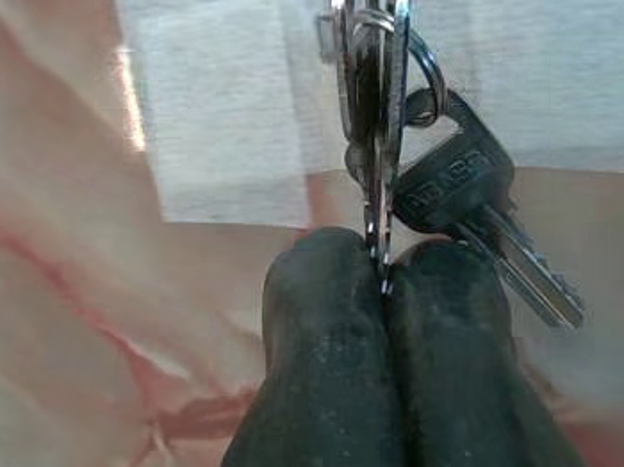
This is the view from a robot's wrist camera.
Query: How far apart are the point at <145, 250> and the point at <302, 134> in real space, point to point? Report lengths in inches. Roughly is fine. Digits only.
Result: 2
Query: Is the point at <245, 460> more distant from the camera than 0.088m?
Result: No
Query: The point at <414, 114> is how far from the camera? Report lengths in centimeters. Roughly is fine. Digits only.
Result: 11
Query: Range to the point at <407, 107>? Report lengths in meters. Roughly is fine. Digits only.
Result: 0.11
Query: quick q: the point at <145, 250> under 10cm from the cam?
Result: No
